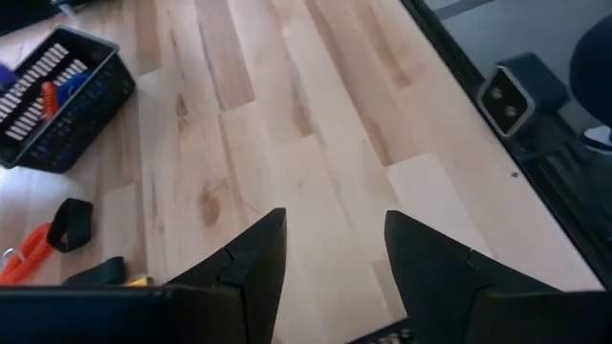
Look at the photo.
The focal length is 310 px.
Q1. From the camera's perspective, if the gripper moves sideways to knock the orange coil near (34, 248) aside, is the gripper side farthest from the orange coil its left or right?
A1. Right.

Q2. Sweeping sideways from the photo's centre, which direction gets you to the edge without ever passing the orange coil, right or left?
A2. Right.

